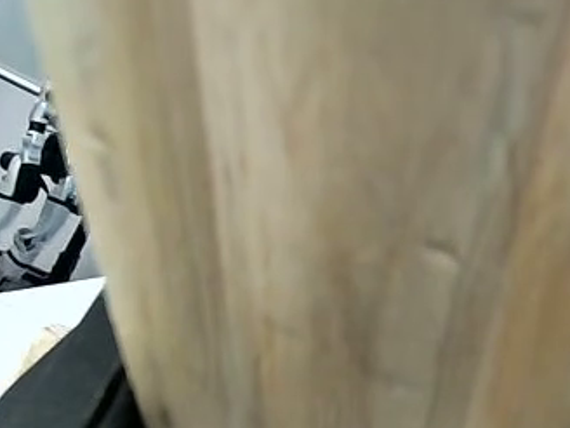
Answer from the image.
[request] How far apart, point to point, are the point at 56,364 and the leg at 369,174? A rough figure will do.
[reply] 4cm
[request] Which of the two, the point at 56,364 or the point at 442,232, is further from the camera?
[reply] The point at 56,364
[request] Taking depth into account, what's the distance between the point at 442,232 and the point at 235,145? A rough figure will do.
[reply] 2cm
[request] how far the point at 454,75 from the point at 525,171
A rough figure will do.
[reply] 1cm
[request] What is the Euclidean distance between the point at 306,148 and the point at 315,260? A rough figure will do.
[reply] 1cm
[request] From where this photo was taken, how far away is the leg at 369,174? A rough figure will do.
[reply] 4cm
